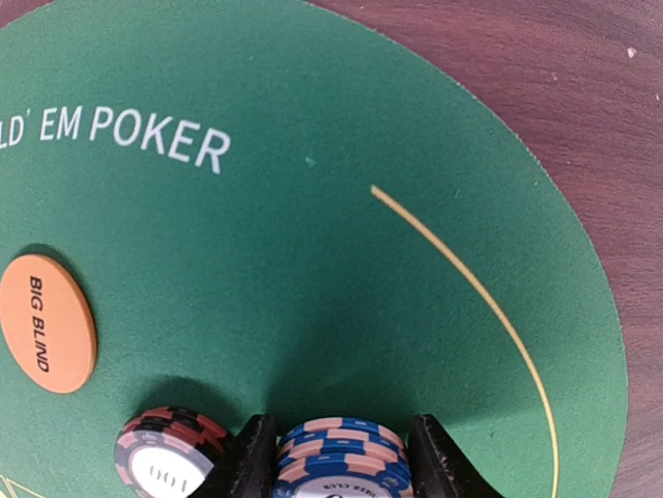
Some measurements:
1. If you measured straight from the spot at pixel (x=153, y=17) to the spot at pixel (x=318, y=212) with a ruler, what would you get?
8.0 centimetres
2. How far is it from the spot at pixel (x=169, y=194) over to the spot at pixel (x=341, y=431)?
7.7 centimetres
3. Depth reading at the spot at pixel (x=133, y=36)?
8.1 centimetres
4. Quick one: depth of the spot at pixel (x=341, y=431)?
8.2 centimetres
5. Checking: how far is the spot at pixel (x=268, y=446) from my camera right now?
8.0 centimetres
6. camera to the spot at pixel (x=153, y=17) distance pls
8.1 centimetres
7. Report the depth value at the spot at pixel (x=169, y=194).
8.7 centimetres
